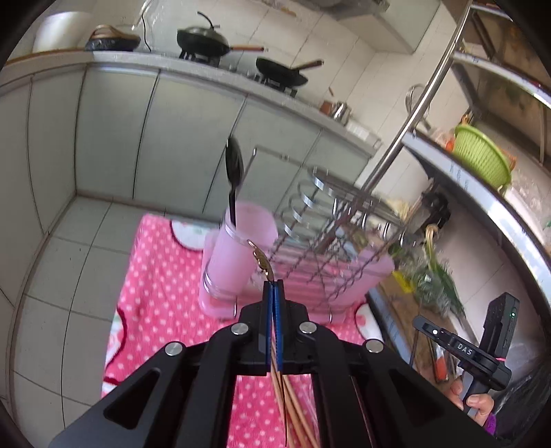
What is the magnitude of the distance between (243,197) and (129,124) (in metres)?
0.70

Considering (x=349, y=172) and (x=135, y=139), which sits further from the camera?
(x=349, y=172)

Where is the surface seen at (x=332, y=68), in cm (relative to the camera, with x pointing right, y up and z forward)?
(41.9, 118.7, 114.5)

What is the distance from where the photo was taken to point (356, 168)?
1133 mm

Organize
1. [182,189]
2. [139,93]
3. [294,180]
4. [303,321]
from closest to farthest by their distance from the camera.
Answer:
[303,321]
[139,93]
[182,189]
[294,180]

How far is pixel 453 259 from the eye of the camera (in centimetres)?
62.2

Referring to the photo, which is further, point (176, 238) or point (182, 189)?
point (182, 189)

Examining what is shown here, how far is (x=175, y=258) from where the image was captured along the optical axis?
32.8cm

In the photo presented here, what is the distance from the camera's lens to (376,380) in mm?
49

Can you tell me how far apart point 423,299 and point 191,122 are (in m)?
1.08

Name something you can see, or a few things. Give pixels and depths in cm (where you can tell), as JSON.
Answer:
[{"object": "thin gold utensil", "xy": [262, 260]}, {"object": "pink cup", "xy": [238, 255], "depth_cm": 22.4}, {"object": "steel pole", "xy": [413, 117], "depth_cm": 47.6}, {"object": "black spoon", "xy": [235, 165], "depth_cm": 18.8}]

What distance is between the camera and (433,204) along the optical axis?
615 millimetres

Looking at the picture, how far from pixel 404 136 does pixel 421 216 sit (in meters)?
0.31

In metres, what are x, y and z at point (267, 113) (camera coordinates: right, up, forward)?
(-0.030, 0.526, 0.824)

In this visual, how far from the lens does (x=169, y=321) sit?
0.25 meters

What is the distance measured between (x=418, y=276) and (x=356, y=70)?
1515 millimetres

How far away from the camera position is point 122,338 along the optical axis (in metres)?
0.19

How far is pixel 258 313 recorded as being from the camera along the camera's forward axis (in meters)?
0.10
